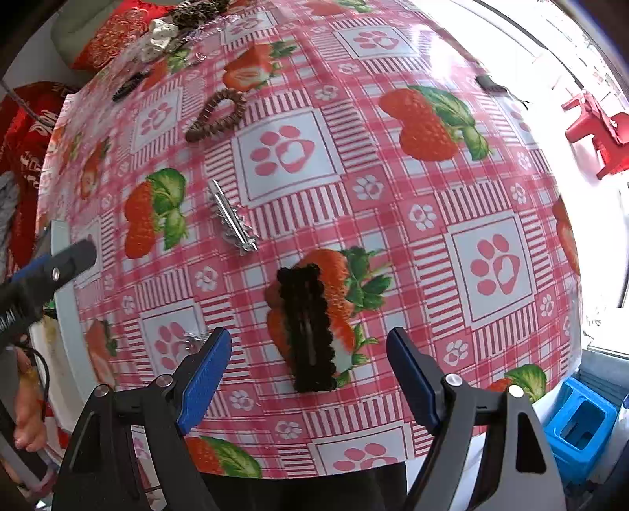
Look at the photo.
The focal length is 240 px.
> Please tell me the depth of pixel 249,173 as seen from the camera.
6.5 inches
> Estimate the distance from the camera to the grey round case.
grey round case not found
